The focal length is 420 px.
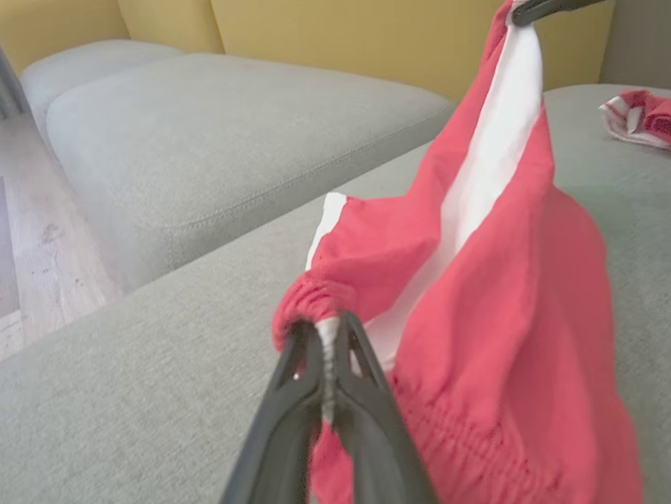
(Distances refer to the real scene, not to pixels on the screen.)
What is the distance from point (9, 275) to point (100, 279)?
1.063 feet

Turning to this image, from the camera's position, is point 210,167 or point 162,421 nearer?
point 162,421

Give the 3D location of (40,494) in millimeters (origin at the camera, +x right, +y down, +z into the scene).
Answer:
(-145, 119, 189)

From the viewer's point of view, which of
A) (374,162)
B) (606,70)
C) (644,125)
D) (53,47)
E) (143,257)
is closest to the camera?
(644,125)

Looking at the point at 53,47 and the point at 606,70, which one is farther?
the point at 53,47

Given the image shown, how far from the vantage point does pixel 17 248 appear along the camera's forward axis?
1.224 meters

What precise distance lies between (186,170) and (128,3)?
6.542ft

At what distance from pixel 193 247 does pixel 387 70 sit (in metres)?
0.589

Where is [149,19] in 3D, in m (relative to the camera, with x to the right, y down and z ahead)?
(-0.821, -1.022, 1.896)

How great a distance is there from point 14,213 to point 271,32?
1.095 m

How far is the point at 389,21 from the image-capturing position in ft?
2.711

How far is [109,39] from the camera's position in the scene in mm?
2220

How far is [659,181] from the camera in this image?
0.337m

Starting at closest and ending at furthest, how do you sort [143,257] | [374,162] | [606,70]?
[143,257] → [374,162] → [606,70]

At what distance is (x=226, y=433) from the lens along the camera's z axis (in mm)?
201

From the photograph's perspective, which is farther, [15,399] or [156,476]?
[15,399]

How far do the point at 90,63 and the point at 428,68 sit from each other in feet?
4.519

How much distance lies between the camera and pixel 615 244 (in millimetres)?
278

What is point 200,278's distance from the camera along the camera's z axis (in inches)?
13.07

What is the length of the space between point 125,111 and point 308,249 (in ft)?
2.360

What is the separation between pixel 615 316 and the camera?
0.749 ft

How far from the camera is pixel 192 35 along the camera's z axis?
1.567 m

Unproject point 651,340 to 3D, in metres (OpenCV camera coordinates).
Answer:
(0.164, 0.046, 0.214)
